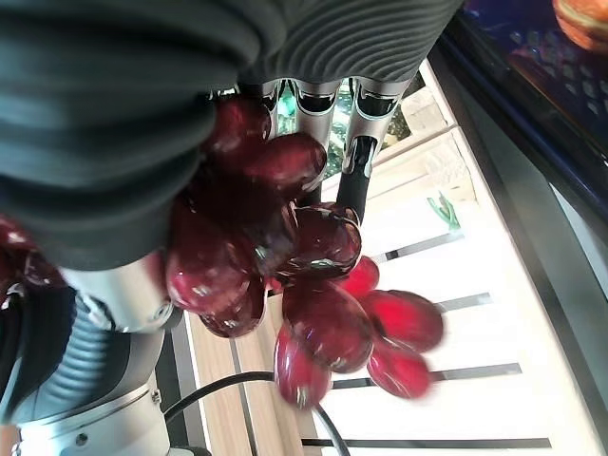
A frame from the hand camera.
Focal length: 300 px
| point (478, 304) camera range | 34.0cm |
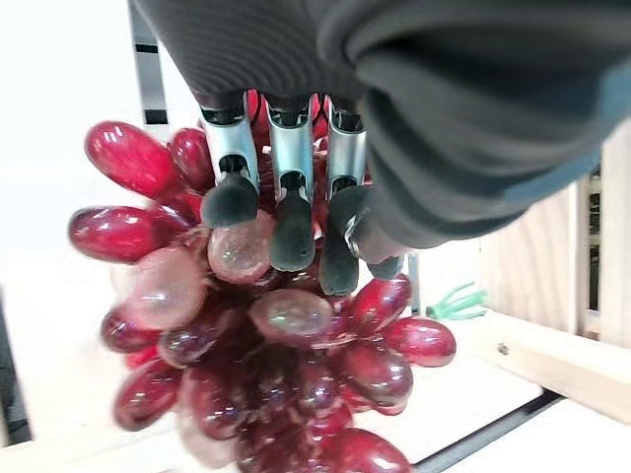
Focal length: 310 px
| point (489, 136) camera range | 4.4cm |
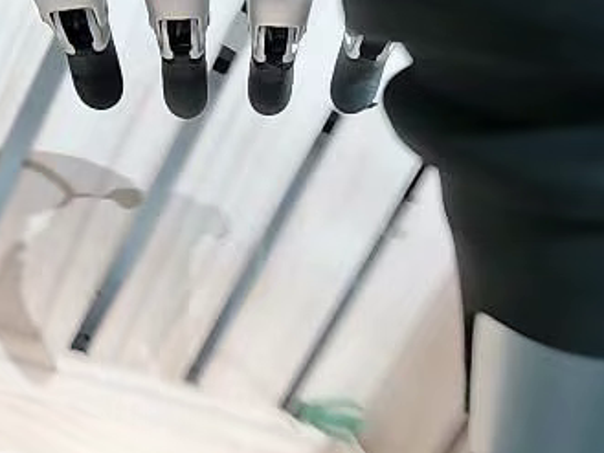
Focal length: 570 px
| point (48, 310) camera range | 27.6cm |
